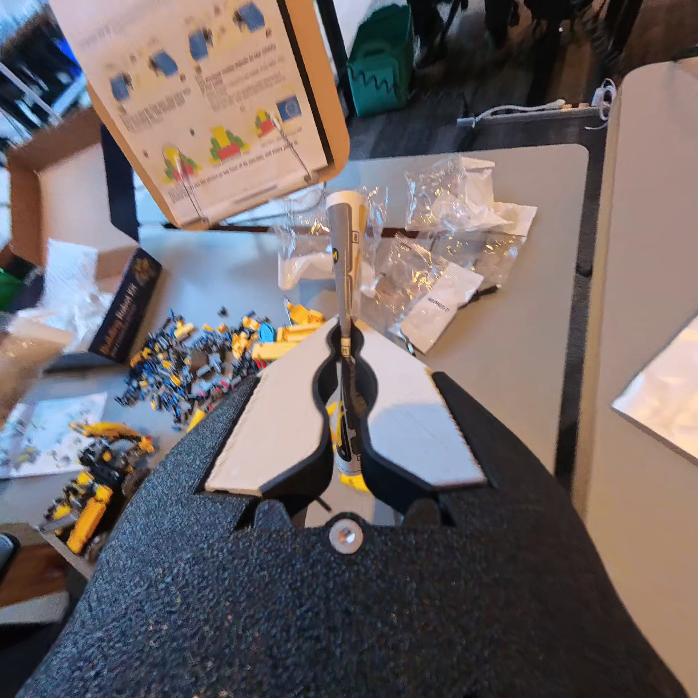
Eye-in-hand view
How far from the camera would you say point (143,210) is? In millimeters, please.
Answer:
It's roughly 737 millimeters from the lens.
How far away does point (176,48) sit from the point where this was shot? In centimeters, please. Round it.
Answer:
Around 39 centimeters.
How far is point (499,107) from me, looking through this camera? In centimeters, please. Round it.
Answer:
Estimated at 141 centimeters.
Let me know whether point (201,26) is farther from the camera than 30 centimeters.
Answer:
Yes.
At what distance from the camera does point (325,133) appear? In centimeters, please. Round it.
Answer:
Estimated at 43 centimeters.
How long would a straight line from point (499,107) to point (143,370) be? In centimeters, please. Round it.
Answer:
About 185 centimeters apart.
